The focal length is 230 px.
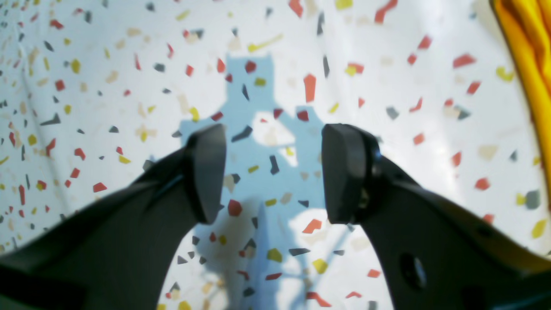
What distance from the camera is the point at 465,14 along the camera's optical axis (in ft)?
0.48

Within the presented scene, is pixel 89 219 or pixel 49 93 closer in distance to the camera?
pixel 89 219

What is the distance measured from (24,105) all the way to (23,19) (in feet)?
0.27

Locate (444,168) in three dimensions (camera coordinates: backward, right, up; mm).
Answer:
(-161, 114, -8)

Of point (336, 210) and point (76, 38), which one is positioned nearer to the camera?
point (336, 210)

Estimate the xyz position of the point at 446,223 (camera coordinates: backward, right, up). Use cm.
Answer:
(-5.7, 4.0, -1.6)

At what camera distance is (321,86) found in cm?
17.1

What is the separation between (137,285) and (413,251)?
0.261 ft

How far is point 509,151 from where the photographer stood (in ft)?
0.50

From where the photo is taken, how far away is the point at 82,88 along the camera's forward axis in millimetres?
210

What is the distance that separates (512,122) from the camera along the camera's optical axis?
150mm

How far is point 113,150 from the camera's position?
8.27 inches

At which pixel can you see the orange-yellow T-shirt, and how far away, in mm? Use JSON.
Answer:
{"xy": [527, 64], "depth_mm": 141}

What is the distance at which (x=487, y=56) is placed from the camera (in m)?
0.15

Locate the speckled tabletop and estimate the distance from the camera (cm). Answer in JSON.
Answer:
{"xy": [129, 86], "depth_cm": 20.1}

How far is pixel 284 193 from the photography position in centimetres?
18.5

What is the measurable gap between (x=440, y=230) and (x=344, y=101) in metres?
0.12

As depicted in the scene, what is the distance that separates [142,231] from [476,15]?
0.704 feet
